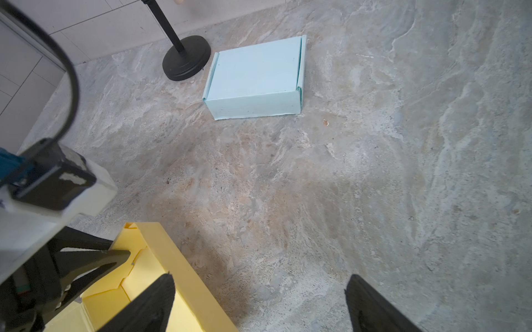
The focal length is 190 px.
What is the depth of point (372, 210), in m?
0.213
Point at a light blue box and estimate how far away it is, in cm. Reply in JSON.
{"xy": [253, 85], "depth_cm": 27.9}
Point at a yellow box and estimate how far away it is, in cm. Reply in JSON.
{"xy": [135, 270], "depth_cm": 23.7}
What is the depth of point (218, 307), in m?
0.192
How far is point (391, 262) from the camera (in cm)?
19.0
